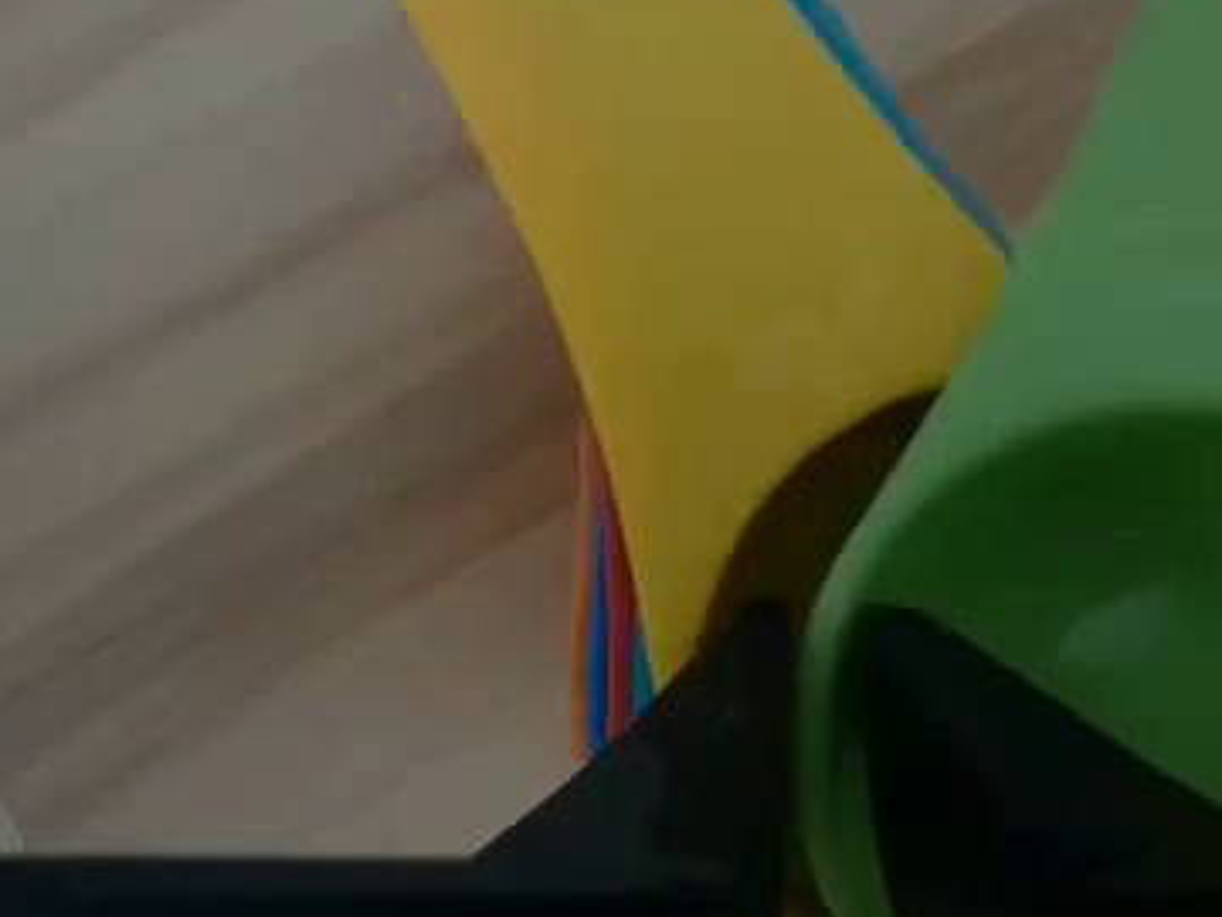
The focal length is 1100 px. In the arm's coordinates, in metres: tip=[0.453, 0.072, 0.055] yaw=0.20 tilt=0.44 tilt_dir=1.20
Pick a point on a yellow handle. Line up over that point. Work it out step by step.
Yellow handle: pixel (768, 266)
Going straight down, the gripper lands at: (711, 602)
Error right in the picture: about -0.009 m (as if seen from straight overhead; perspective puts the point's pixel right of the landing spot)
Error up in the picture: about 0.038 m
Picture right, in the arm's axes = (cos(yaw), sin(yaw)) = (cos(0.20), sin(0.20)) = (0.980, 0.199)
Picture up, in the arm's axes = (-sin(yaw), cos(yaw)) = (-0.199, 0.980)
Move = error right * picture right + error up * picture up = -0.009 * (0.980, 0.199) + 0.038 * (-0.199, 0.980) = (-0.016, 0.035) m
Goal = tip + move = (0.453, 0.072) + (-0.016, 0.035) = (0.437, 0.107) m
Distance to move = sqrt((-0.016)^2 + 0.035^2) = 0.038 m
Lined up to begin with (within 0.02 m)? 0.038 >= 0.02, so no
